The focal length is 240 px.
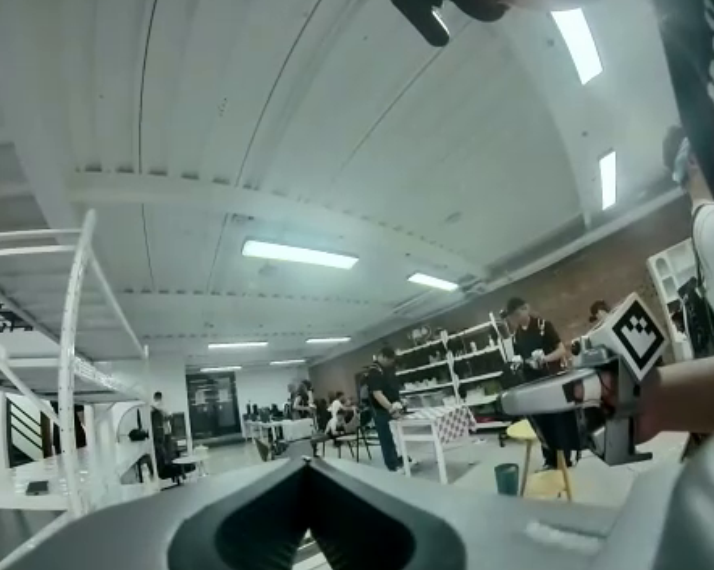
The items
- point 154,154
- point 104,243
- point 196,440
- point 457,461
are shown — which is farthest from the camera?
point 196,440

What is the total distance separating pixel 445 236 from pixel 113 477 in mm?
3806

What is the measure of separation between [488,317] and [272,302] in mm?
3913

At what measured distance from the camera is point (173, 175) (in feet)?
4.805

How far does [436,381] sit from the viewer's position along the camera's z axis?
15.069 feet

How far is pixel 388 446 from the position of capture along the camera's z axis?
112.46 inches

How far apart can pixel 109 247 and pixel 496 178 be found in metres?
3.947

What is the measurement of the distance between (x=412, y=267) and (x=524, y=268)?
204.1cm

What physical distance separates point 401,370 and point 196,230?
4730 millimetres

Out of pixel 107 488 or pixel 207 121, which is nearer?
pixel 107 488

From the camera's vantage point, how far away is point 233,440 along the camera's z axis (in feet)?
14.101

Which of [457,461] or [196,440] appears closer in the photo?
[457,461]

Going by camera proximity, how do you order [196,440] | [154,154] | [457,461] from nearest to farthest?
[154,154] < [457,461] < [196,440]

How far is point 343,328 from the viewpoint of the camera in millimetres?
5795

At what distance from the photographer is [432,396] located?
4548 millimetres

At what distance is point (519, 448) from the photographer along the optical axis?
2599mm

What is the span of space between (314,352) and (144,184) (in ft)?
16.230

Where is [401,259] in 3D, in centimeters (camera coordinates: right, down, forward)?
(63.4, -37.3, 358.1)

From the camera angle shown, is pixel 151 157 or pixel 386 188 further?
pixel 386 188

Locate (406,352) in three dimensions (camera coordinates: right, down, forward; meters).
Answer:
(1.103, 1.438, 5.191)

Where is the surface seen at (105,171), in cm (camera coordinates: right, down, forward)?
(-167.9, -93.6, 113.9)

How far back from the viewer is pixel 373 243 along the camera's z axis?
2.799 m

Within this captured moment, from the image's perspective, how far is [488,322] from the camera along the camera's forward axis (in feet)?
13.333
